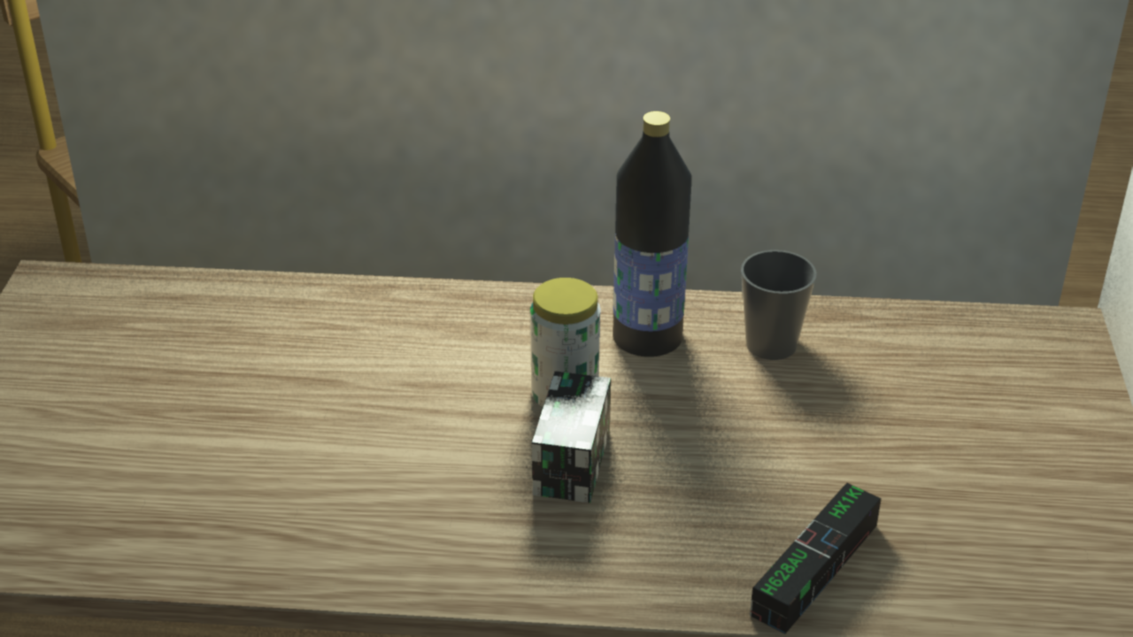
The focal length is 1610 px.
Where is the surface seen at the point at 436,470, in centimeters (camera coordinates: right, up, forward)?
(-14.6, -17.1, 181.8)

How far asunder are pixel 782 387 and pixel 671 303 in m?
0.17

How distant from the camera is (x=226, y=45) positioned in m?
2.21

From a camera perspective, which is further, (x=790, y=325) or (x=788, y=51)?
(x=788, y=51)

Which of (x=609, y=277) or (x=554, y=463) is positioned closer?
(x=554, y=463)

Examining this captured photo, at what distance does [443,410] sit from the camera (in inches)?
74.85

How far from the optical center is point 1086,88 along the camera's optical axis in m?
2.15

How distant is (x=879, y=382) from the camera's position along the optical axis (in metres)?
1.95

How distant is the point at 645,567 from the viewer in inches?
66.84

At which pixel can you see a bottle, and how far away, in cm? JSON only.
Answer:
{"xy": [651, 243], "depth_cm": 188.4}

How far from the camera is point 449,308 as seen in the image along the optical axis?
2.06 meters

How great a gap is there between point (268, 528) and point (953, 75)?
3.565 ft

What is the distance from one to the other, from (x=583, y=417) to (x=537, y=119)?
61.2 centimetres

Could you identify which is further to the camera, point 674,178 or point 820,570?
point 674,178

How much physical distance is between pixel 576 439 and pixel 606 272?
0.68 m

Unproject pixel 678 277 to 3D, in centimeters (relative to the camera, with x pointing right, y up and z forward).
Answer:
(13.4, 4.9, 192.9)

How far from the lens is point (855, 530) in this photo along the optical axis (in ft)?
5.54

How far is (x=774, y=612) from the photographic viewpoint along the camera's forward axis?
5.301 feet
